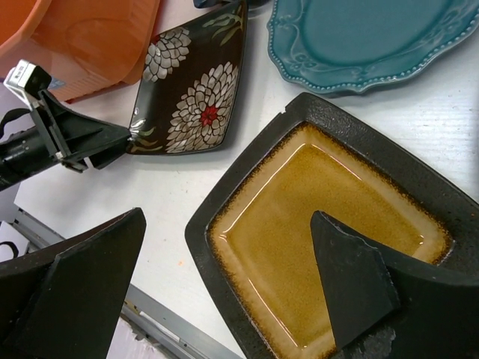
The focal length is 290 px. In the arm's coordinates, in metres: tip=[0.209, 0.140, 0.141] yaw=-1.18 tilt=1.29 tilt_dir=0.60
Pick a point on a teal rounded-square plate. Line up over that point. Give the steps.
Teal rounded-square plate: pixel (330, 45)
Where the gripper would land: (320, 244)
Gap right in the picture: about 0.031 m
Gap up in the picture: about 0.186 m
Picture right, in the arm's axes = (cos(yaw), sin(yaw)) = (cos(-1.18), sin(-1.18)) = (0.381, -0.925)
Picture up, in the arm's axes = (-sin(yaw), cos(yaw)) = (0.925, 0.381)
Move = gap right * picture right + gap up * picture up = 0.031 * (0.381, -0.925) + 0.186 * (0.925, 0.381) = (0.184, 0.042) m
Target = tip + move = (0.209, 0.140) + (0.184, 0.042) = (0.393, 0.182) m
Length of the move = sqrt(0.184^2 + 0.042^2) = 0.189 m
Lined up already (within 0.02 m)? 0.189 >= 0.02, so no
